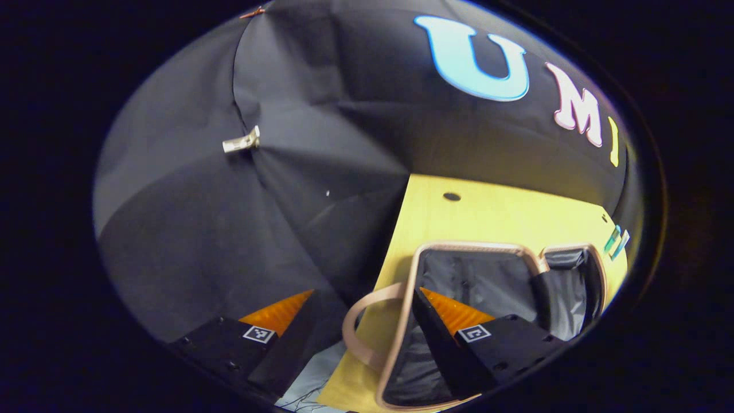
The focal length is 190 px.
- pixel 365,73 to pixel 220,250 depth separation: 6.5cm
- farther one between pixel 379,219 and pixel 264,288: pixel 379,219
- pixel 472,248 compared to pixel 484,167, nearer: pixel 472,248
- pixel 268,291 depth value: 36.8cm
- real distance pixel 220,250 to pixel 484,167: 76.6cm
